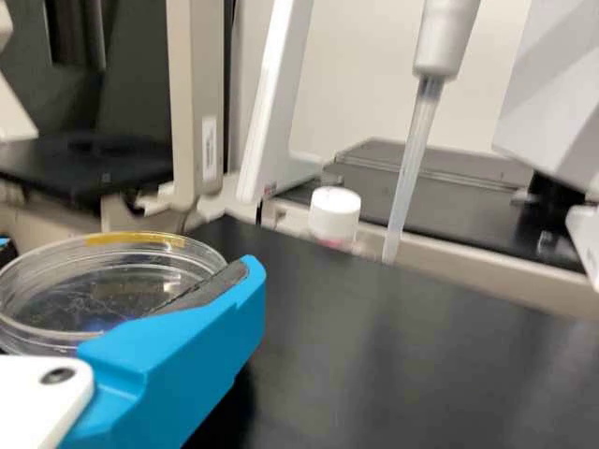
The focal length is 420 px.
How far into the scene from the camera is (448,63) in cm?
29.6

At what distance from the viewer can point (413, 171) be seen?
12.97 inches

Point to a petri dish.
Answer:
(82, 294)

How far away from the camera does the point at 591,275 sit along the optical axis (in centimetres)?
28.1

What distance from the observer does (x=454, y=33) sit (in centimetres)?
28.7

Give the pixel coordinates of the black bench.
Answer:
(421, 366)

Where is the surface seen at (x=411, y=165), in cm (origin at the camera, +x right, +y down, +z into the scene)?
(8.7, -4.6, 32.9)

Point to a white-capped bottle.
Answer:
(334, 215)

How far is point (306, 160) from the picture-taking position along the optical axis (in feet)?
1.569

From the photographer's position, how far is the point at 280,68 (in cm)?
36.4

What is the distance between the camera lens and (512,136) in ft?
1.714

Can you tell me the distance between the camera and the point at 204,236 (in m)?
0.333

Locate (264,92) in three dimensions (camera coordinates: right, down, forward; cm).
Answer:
(-3.0, -11.5, 36.9)
